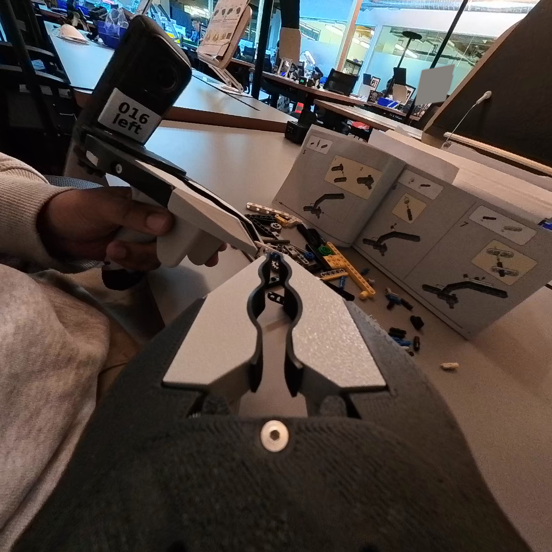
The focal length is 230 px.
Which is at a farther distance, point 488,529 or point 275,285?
point 275,285

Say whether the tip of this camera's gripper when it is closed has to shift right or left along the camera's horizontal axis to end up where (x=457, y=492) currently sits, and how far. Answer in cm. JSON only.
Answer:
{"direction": "right", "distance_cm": 3.3}

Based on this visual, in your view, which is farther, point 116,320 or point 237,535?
point 116,320

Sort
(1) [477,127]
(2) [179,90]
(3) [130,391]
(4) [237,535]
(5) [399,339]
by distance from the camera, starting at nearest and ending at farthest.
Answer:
(4) [237,535] < (3) [130,391] < (2) [179,90] < (5) [399,339] < (1) [477,127]

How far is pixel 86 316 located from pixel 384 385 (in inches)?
7.66

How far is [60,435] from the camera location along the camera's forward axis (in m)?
0.112

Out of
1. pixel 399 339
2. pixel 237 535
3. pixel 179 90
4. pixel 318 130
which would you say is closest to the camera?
pixel 237 535

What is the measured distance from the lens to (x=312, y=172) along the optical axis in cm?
36.1

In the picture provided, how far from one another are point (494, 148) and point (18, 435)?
1.970ft

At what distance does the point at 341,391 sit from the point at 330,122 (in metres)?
2.692

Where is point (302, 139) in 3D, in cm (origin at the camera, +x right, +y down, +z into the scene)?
(8.8, -45.3, 76.8)

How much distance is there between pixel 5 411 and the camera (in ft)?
0.321

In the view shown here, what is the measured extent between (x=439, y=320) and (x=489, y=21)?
669.6 centimetres

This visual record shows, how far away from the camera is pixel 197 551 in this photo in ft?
0.120

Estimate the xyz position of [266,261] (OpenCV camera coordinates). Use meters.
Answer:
(-0.005, -0.008, 0.123)

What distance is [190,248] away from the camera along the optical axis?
0.166 meters

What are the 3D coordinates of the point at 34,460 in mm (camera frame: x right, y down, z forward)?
(-104, 80, 100)

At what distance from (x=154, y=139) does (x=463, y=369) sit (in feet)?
2.151

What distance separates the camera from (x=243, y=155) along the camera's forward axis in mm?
563

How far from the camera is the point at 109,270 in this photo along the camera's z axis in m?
0.208

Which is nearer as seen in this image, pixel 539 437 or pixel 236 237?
pixel 236 237

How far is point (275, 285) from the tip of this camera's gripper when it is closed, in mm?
104

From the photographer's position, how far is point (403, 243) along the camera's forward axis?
302 millimetres

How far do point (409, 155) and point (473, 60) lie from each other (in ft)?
20.850

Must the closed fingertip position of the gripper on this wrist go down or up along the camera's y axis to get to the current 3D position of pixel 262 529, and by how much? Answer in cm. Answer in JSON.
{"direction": "down", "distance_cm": 5.6}

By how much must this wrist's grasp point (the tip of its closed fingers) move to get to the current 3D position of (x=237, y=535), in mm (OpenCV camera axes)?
(-6, 57, -115)

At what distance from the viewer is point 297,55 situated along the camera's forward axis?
7.424 ft
